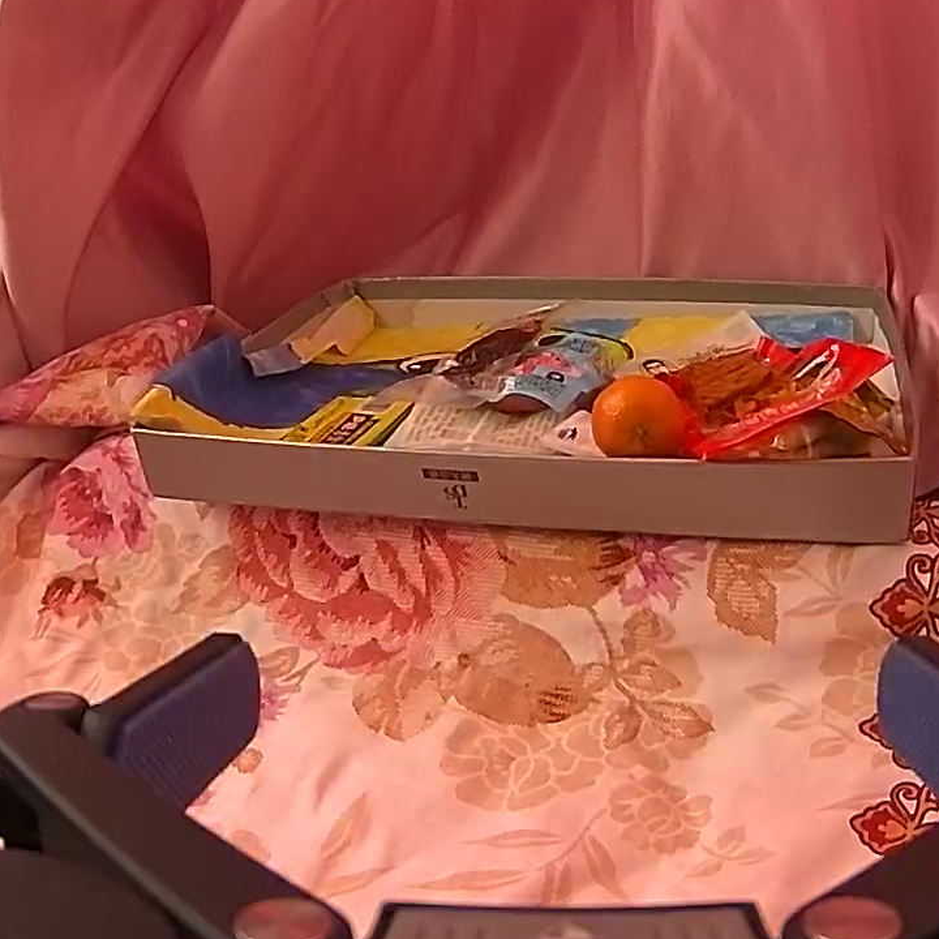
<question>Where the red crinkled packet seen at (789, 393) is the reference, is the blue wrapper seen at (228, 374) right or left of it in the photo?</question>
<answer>Left</answer>
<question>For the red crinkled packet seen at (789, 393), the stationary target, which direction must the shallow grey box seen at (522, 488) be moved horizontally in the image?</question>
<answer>Right</answer>
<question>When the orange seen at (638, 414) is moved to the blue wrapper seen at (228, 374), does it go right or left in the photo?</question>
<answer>Left</answer>
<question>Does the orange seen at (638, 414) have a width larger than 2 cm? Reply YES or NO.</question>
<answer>YES</answer>
